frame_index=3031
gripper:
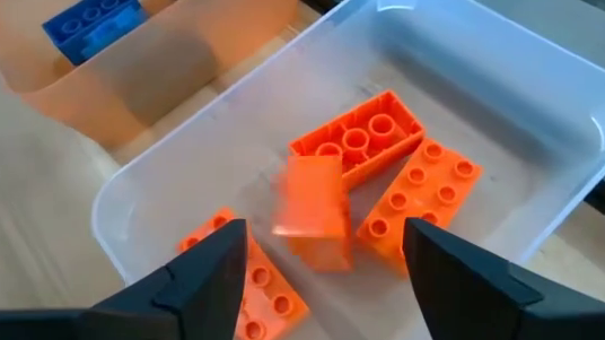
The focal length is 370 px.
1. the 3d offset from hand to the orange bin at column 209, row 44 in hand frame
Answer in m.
0.063 m left, 0.049 m up and 0.138 m forward to get there.
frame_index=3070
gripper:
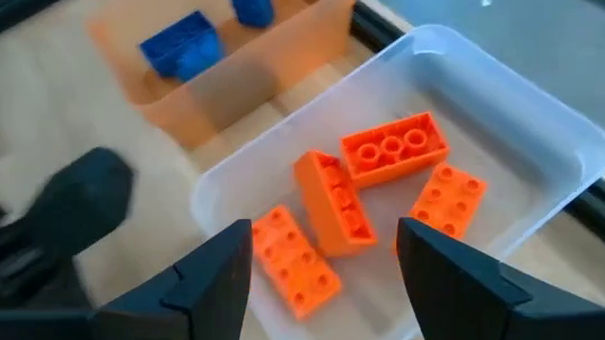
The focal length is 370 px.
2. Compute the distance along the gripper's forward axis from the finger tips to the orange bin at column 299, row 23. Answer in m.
Still 0.176 m.
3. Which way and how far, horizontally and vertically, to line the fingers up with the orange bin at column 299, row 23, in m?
Shift it 0.008 m left and 0.062 m up.
